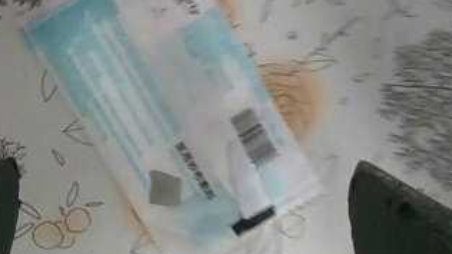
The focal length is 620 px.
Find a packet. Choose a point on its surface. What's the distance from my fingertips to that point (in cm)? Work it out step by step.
Where the fingertips would meet: at (178, 173), depth ~ 14.9 cm
Packet: at (132, 38), depth ~ 19.9 cm
Ahead = object depth - fingertip depth = 19.9 - 14.9 = 5.0 cm
Right of the fingertips ~ -1.6 cm
Down from the fingertips ~ -3.7 cm
Distance = sqrt(ahead**2 + right**2 + down**2) = sqrt(5.0**2 + (-1.6)**2 + (-3.7)**2) = 6.4 cm
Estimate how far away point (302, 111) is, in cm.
22.0
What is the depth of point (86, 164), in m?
0.202
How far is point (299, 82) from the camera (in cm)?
21.9
